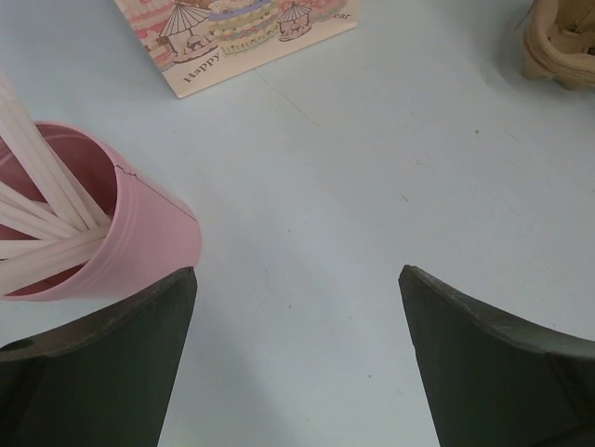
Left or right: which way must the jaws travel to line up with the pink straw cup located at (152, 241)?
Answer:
Should be left.
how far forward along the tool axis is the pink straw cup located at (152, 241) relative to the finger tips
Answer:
2.8 inches along the approach axis.
